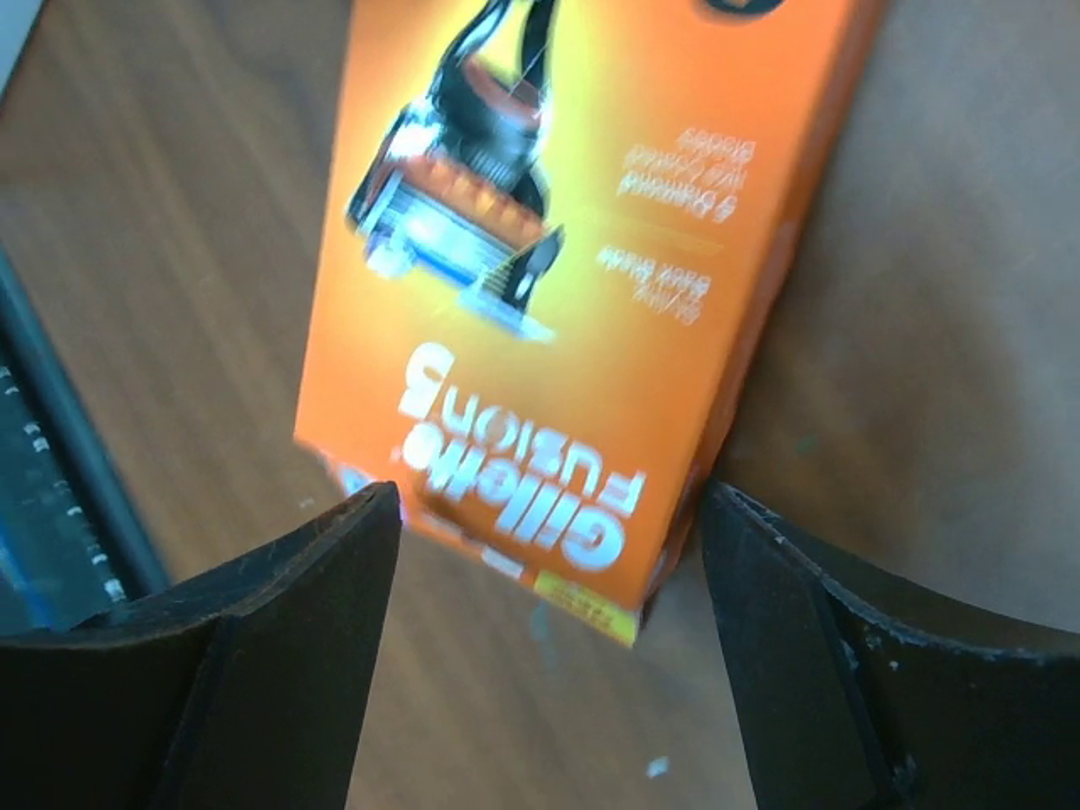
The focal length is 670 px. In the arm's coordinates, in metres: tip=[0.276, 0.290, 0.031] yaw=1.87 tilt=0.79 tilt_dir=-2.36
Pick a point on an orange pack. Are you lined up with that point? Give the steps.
Orange pack: at (571, 184)
Going straight down, the gripper lands at: (547, 495)
Offset right in the picture ≈ 0.007 m
Offset up in the picture ≈ 0.066 m
Picture right, in the arm's axes = (cos(yaw), sin(yaw)) = (cos(1.87), sin(1.87)) = (-0.295, 0.956)
Picture up, in the arm's axes = (-sin(yaw), cos(yaw)) = (-0.956, -0.295)
Move = offset right × picture right + offset up × picture up = 0.007 × (-0.295, 0.956) + 0.066 × (-0.956, -0.295) = (-0.065, -0.013) m
Target = tip + move = (0.276, 0.290) + (-0.065, -0.013) = (0.211, 0.277) m
Length of the move = √((-0.065)² + (-0.013)²) = 0.066 m
Lined up (within 0.02 m)? 0.066 ≥ 0.02, so no
